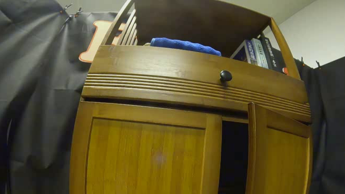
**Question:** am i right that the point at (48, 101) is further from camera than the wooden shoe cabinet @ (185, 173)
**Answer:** yes

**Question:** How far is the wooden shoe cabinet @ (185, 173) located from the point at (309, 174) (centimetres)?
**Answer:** 32.9 cm

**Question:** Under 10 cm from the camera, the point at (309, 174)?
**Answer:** no

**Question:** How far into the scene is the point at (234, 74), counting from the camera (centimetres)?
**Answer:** 35.2 cm

